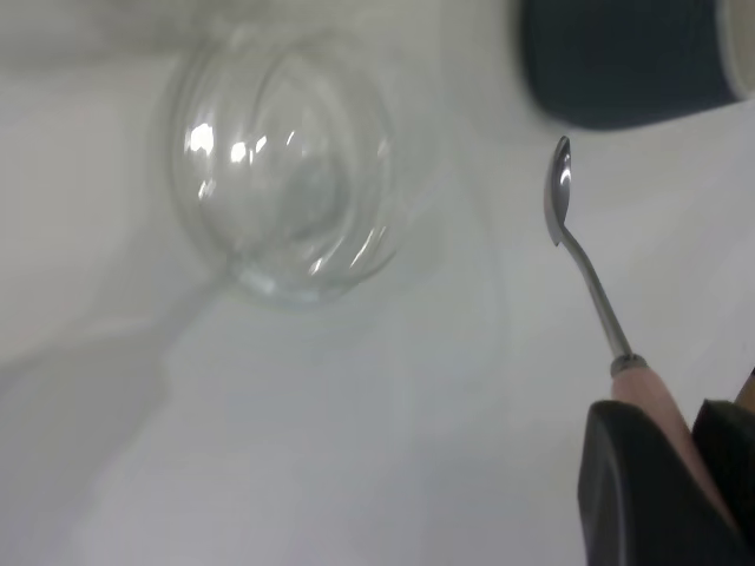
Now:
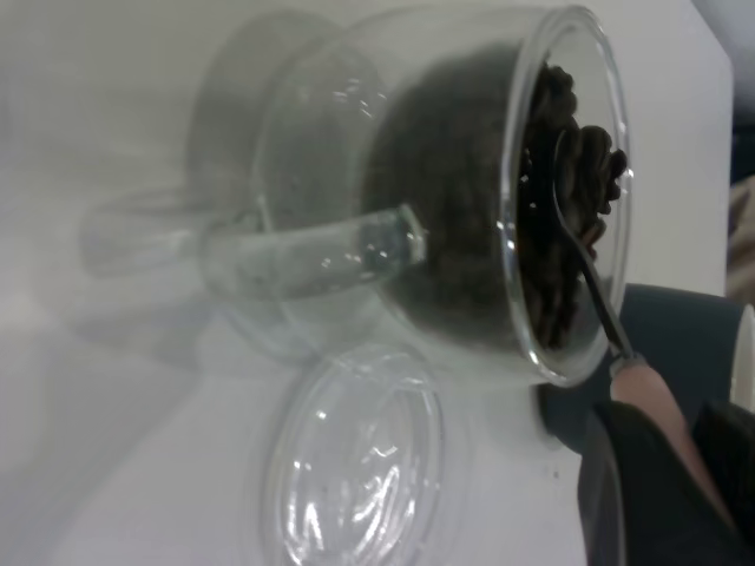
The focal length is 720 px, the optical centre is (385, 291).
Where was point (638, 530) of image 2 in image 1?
on the gripper
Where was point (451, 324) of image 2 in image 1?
out of view
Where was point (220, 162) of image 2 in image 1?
out of view
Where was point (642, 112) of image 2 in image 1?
out of view
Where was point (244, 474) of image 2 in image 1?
[152, 177]
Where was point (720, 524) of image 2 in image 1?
on the gripper
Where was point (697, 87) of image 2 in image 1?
out of view
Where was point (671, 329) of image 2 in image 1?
out of view
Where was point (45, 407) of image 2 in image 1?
out of view
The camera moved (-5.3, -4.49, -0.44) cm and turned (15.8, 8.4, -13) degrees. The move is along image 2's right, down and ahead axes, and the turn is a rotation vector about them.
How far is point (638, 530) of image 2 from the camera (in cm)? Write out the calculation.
In image 1: it moves with the camera, so can't triangulate
Depth ~ 8.5 cm
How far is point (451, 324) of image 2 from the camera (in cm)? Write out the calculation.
In image 1: out of view, so can't triangulate
Depth ~ 16.5 cm
